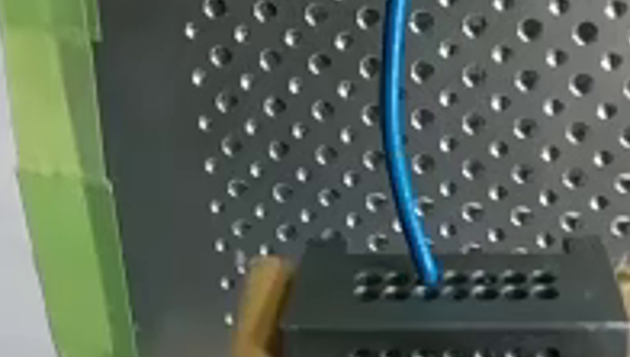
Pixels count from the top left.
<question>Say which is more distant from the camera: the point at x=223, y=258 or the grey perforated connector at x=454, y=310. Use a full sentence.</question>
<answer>Comparing the point at x=223, y=258 with the grey perforated connector at x=454, y=310, the object at greater depth is the point at x=223, y=258.</answer>
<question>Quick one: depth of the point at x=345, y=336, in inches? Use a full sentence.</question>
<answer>The point at x=345, y=336 appears at a camera distance of 4 inches.</answer>
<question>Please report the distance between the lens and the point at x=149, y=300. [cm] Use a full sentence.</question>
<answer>The z-distance from the camera to the point at x=149, y=300 is 46 centimetres.</answer>
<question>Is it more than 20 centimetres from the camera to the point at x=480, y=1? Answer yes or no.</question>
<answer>Yes</answer>
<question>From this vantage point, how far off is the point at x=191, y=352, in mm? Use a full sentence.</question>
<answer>The distance from the camera to the point at x=191, y=352 is 463 millimetres.</answer>
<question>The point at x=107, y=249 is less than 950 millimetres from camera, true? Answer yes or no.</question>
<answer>Yes</answer>
